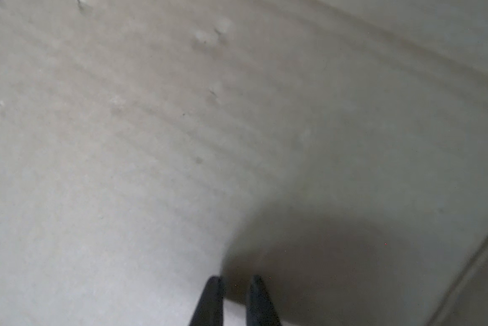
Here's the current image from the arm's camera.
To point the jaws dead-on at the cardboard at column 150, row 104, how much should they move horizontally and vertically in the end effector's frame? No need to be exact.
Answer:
3 centimetres left, 5 centimetres up
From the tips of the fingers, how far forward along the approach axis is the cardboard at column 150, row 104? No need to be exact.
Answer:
About 4 centimetres
